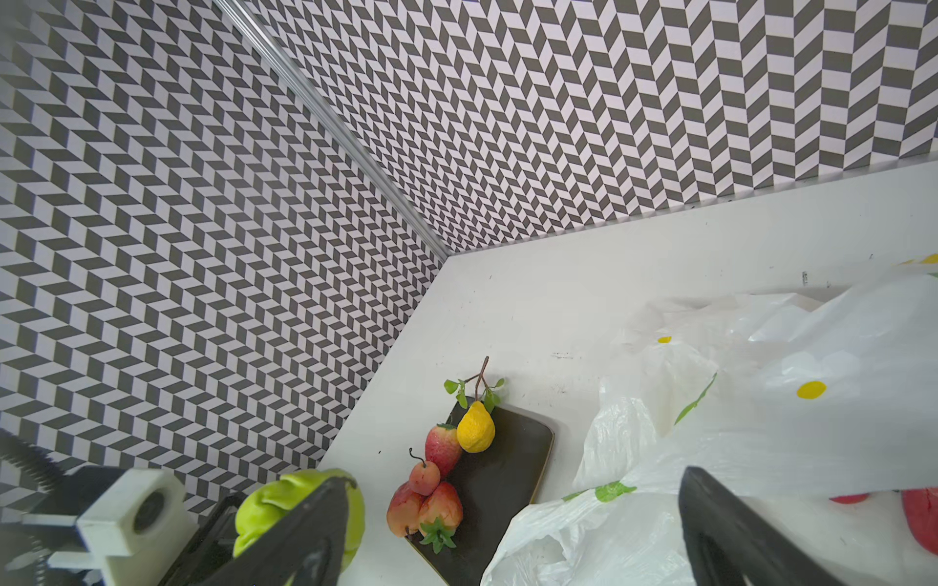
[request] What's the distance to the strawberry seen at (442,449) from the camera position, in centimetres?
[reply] 43.5 cm
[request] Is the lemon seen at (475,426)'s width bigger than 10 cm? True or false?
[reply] False
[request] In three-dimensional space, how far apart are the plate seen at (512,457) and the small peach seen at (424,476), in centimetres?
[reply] 11.3 cm
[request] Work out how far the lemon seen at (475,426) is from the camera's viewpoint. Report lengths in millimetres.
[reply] 422 mm
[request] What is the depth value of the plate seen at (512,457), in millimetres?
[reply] 410 mm
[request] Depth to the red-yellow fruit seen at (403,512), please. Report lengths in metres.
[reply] 0.399 m
